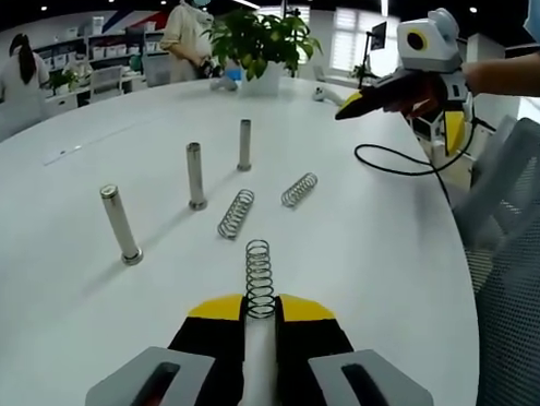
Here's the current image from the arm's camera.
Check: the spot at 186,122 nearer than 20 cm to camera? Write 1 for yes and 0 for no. 0
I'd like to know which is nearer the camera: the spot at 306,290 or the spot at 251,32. The spot at 306,290 is closer.
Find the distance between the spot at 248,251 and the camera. The camera is 16.4 cm from the spot at 248,251.
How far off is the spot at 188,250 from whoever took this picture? About 15.8 cm from the camera.
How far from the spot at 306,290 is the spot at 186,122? Best guess: 40.8 cm.
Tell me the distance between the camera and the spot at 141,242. The camera is 15.7 cm from the spot at 141,242.
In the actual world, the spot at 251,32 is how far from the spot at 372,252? 72.2 cm or so.
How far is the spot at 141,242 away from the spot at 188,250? Approximately 4.0 cm.
